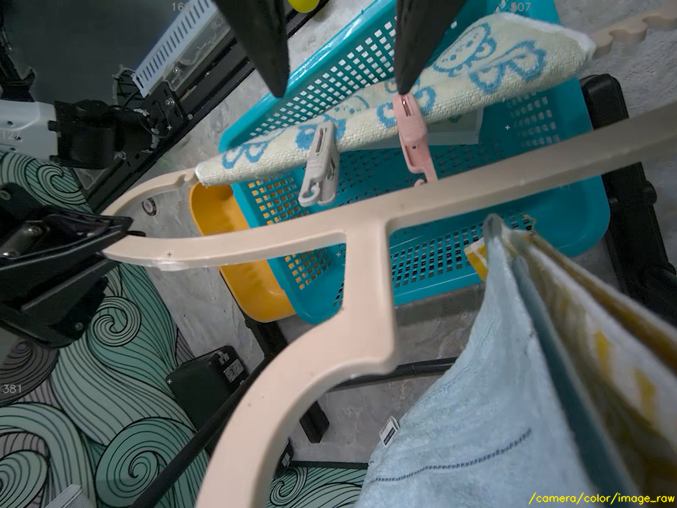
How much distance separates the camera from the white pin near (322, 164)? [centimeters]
17.1 cm.

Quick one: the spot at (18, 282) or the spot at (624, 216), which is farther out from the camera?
The spot at (624, 216).

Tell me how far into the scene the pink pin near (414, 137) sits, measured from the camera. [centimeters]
16.0 cm.

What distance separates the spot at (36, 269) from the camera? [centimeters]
17.1 cm.

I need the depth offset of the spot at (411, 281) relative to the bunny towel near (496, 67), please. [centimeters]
16.7 cm.

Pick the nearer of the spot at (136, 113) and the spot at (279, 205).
The spot at (279, 205).

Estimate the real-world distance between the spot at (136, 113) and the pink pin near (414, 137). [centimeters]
54.4 cm.

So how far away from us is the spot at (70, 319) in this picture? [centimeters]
20.7 cm.

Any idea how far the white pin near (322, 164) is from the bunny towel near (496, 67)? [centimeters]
11.8 cm.

